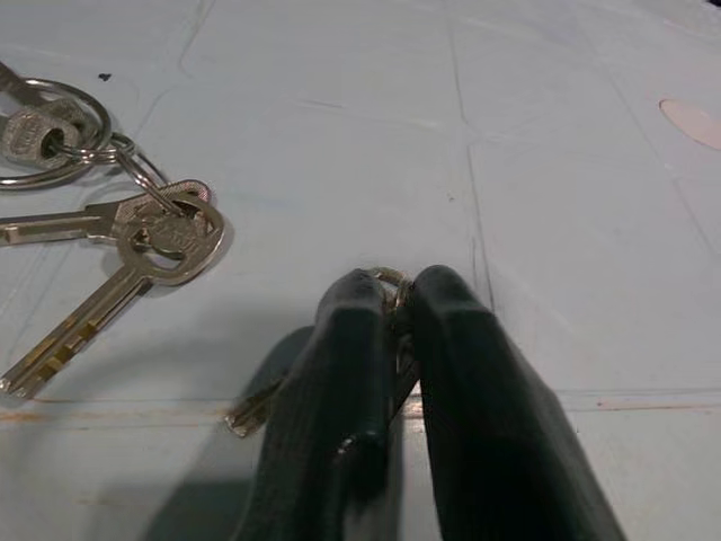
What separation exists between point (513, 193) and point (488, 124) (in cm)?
4.0

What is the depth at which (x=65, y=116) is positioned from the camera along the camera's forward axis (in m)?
0.121

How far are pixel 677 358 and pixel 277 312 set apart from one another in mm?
116

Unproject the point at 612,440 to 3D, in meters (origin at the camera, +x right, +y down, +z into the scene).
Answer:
(0.060, 0.042, 0.109)

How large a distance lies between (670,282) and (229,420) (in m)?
0.150

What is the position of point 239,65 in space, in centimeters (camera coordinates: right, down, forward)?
(-4.2, -6.9, 16.0)

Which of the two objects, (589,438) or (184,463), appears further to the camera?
(589,438)

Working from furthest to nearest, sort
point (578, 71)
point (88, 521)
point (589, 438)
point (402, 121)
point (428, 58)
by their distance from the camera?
point (578, 71) > point (428, 58) > point (402, 121) > point (589, 438) > point (88, 521)

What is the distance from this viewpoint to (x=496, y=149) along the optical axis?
0.175m

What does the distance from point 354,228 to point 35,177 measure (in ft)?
0.258

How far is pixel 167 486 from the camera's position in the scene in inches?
3.24

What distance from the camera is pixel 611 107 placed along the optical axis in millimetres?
235

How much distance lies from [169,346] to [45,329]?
0.024 metres

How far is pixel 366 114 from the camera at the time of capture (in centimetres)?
16.4

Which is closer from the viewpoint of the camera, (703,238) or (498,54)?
(703,238)

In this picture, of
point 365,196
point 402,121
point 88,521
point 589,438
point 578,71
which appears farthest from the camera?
point 578,71

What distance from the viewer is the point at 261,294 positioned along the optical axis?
0.107m

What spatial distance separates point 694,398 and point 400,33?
0.605 feet

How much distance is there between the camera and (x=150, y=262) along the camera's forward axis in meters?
0.107

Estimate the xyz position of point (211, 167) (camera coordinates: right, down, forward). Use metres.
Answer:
(-0.041, -0.026, 0.126)

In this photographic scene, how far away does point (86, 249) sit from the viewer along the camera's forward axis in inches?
4.20

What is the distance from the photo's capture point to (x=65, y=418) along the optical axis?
8.4 cm

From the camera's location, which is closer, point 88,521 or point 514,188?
point 88,521
